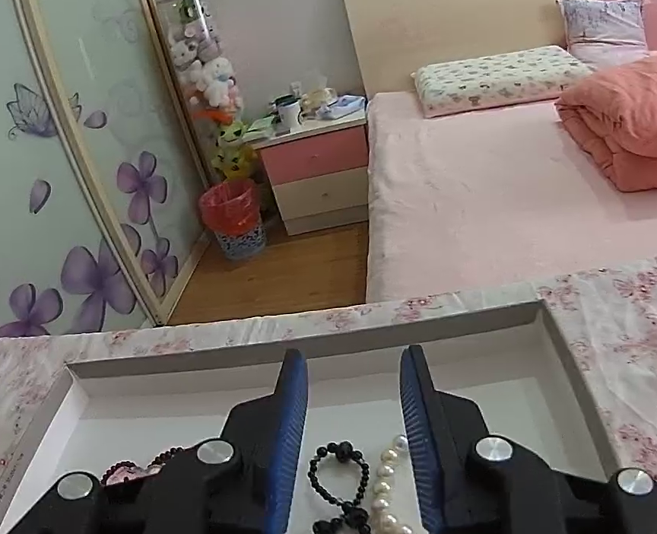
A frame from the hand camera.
1. More than 1 m between the camera and the point at <308, 250>?
A. Yes B. No
A
2. Please estimate how far the point at <308, 250> lies from the point at <404, 196>.
A. 0.84 m B. 0.54 m
A
3. Along the viewing direction, how far away is the point at <518, 52>?
A. 2.80 m B. 1.70 m C. 1.04 m
B
4. Depth estimate for the point at <383, 57>, please.
A. 0.44 m B. 1.87 m C. 0.21 m D. 0.90 m
B
5. Let me know whether the point at <404, 196> is farther from the camera than 2 m.
A. No B. Yes
A
